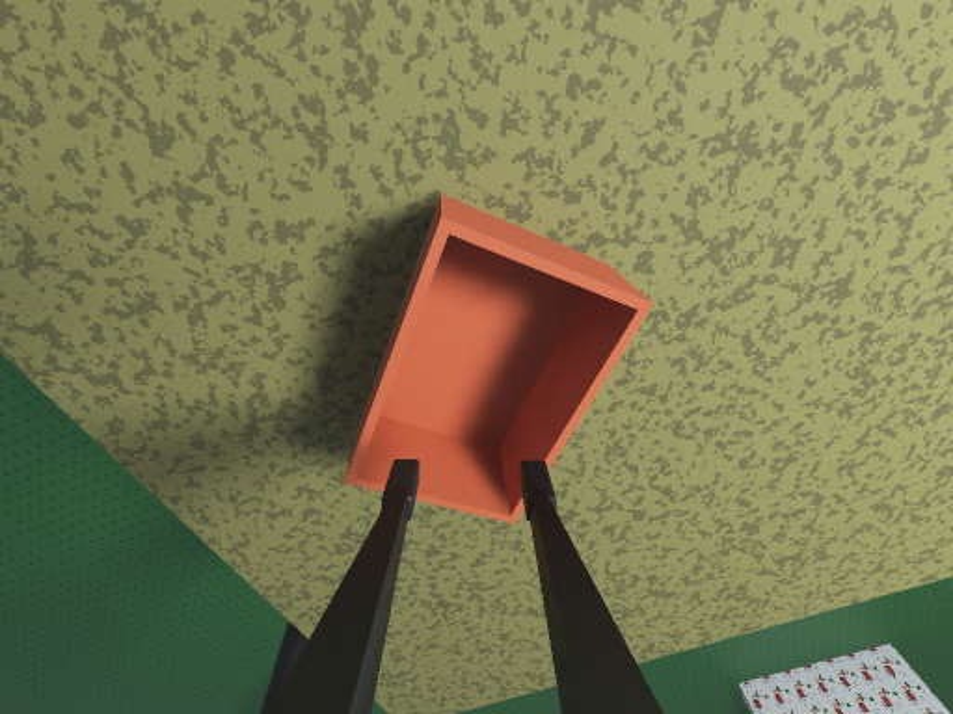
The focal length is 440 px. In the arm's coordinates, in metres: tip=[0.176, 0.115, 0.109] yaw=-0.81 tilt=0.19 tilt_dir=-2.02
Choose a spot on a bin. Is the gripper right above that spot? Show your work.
Bin: at (490, 361)
Spot straight below the gripper: (460, 355)
Gap right in the image ≈ 0.019 m
Gap up in the image ≈ -0.005 m
Image right, in the arm's axes = (cos(yaw), sin(yaw)) = (cos(-0.81), sin(-0.81)) = (0.689, -0.724)
Image up, in the arm's axes = (-sin(yaw), cos(yaw)) = (0.724, 0.689)
Move = gap right × image right + gap up × image up = 0.019 × (0.689, -0.724) + (-0.005) × (0.724, 0.689) = (0.009, -0.017) m
Target = tip + move = (0.176, 0.115) + (0.009, -0.017) = (0.185, 0.098) m
Length of the move = √(0.009² + (-0.017)²) = 0.019 m
Lined up (within 0.02 m)? 0.019 < 0.02, so yes
